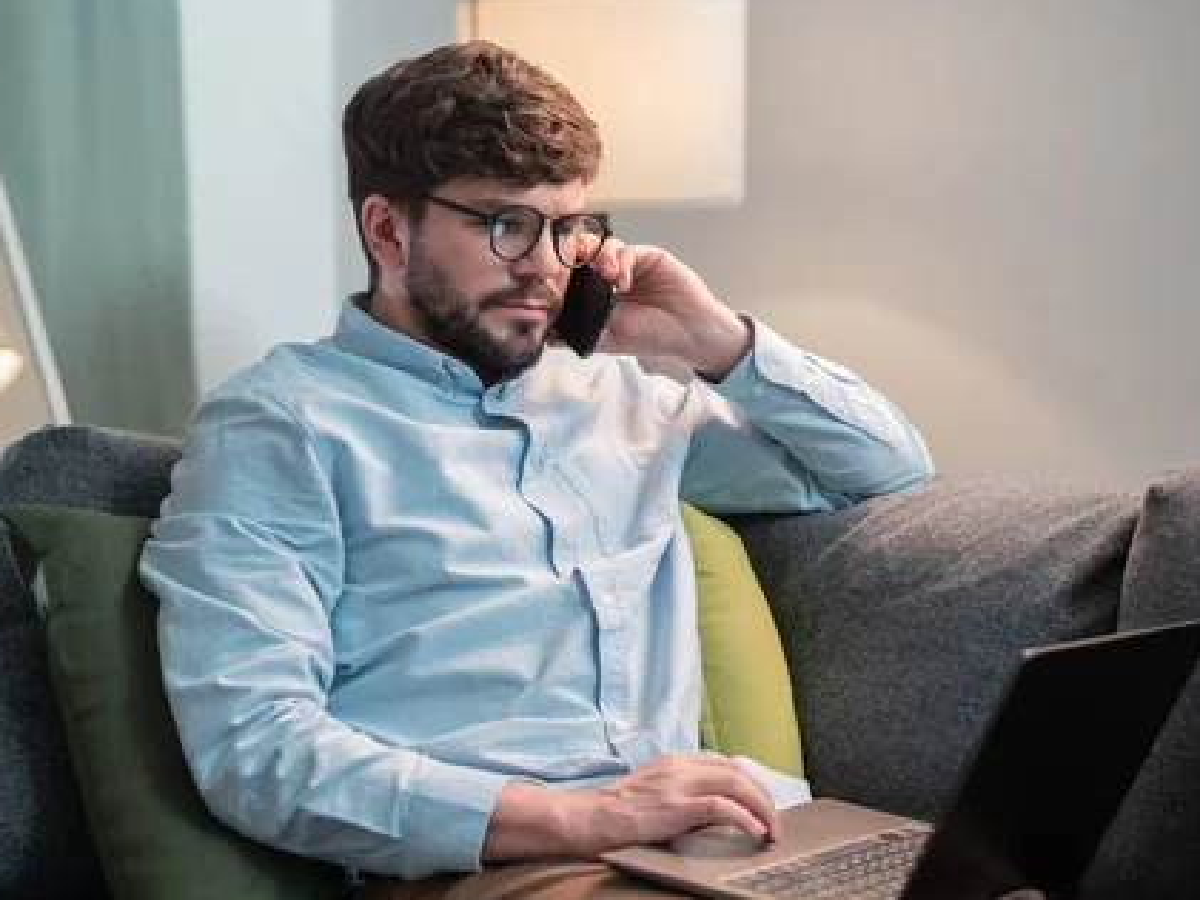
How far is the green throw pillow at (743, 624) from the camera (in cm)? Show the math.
Endpoints: (722, 520), (757, 761)
Real size: about 23.1 cm
Size in the image = sqrt((757 - 722)^2 + (761 - 520)^2) = 244 px
Focal length: about 2050 px
Depth = focal length * real size / size in the image = 2050 * 23.1 / 244 = 194.1 cm
